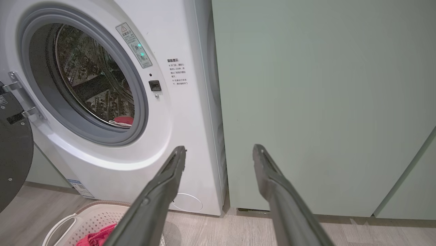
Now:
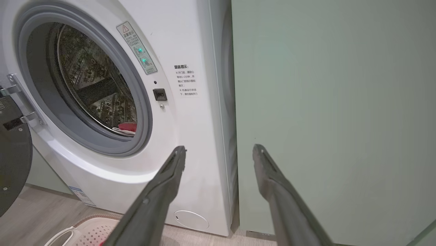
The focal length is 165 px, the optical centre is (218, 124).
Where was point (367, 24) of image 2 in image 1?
[316, 23]
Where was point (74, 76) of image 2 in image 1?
[69, 74]
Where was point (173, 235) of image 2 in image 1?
[170, 219]
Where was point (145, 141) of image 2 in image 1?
[142, 129]
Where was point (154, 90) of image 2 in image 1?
[149, 82]
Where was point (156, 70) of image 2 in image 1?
[151, 64]
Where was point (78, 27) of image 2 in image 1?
[80, 27]
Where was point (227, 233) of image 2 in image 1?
[219, 213]
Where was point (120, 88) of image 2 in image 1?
[112, 85]
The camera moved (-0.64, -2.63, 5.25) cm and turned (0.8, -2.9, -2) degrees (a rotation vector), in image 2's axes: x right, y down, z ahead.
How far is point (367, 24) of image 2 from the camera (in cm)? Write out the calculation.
In image 1: (316, 23)
Lens distortion: too large to triangulate
Estimated depth ≈ 17.0 cm
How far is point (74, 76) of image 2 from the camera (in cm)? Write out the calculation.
In image 1: (69, 74)
Lens distortion: too large to triangulate
Estimated depth ≈ 53.3 cm
